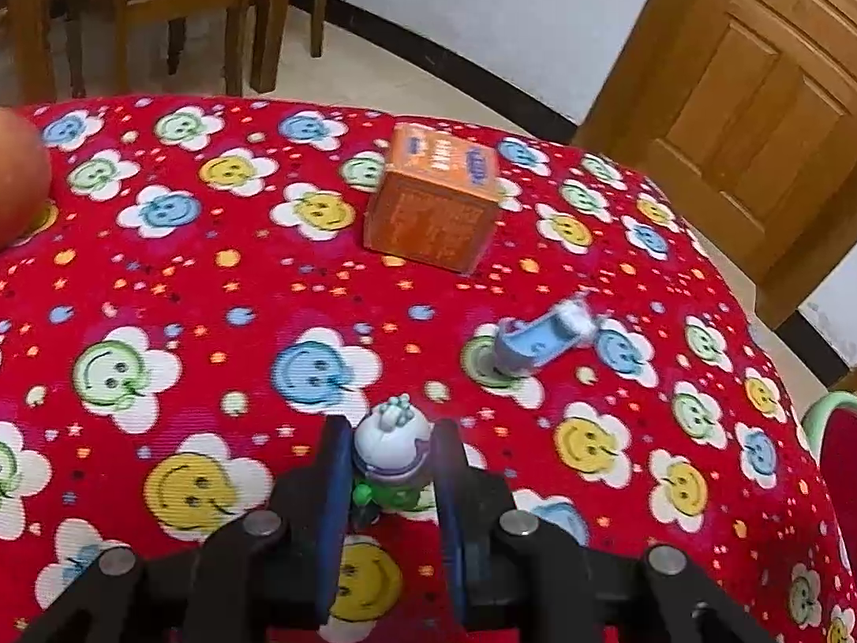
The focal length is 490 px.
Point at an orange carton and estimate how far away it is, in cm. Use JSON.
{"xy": [433, 207], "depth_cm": 19.5}
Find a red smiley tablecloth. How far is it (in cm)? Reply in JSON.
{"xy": [104, 298], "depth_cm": 16.3}
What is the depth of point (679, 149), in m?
1.472
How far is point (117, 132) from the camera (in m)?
0.228
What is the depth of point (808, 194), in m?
1.193
